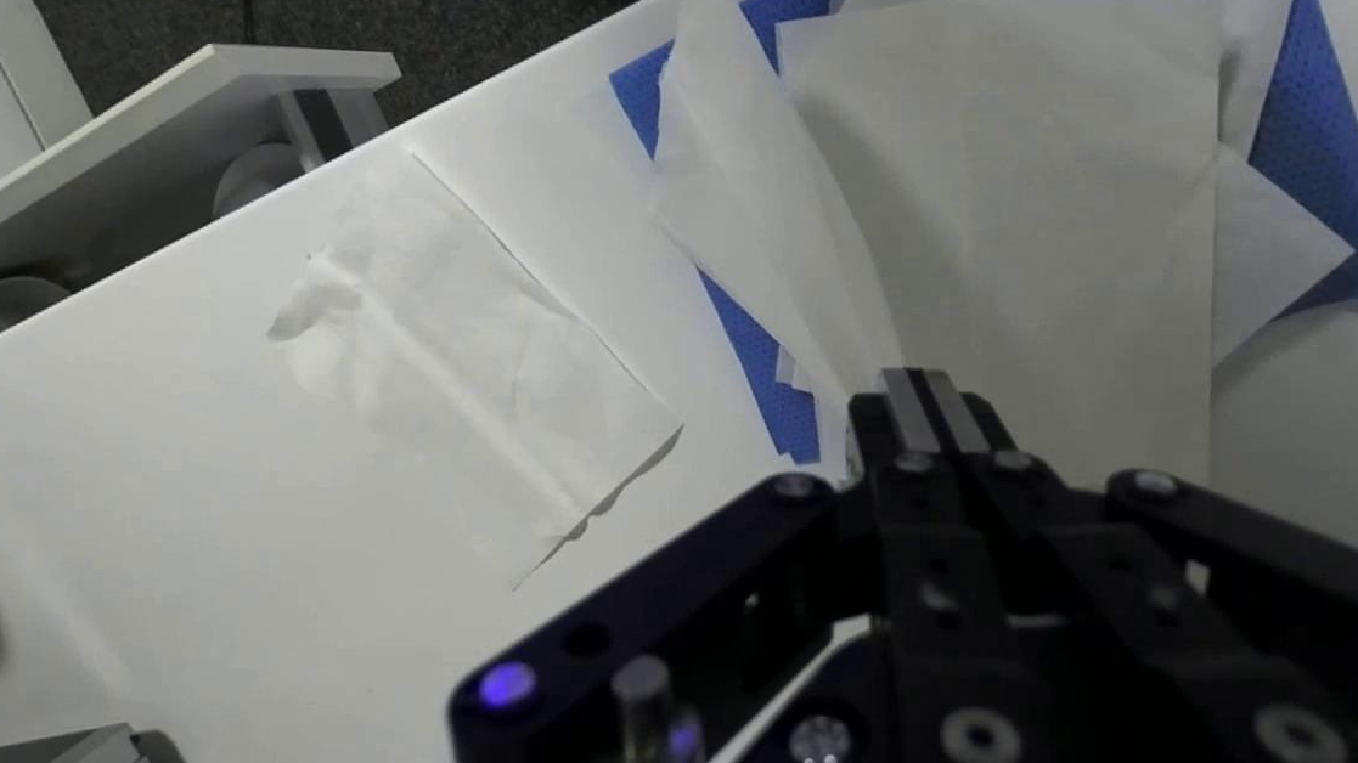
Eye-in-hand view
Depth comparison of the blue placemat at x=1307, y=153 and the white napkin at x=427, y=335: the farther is the white napkin.
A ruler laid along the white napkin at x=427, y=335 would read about 19.4 cm.
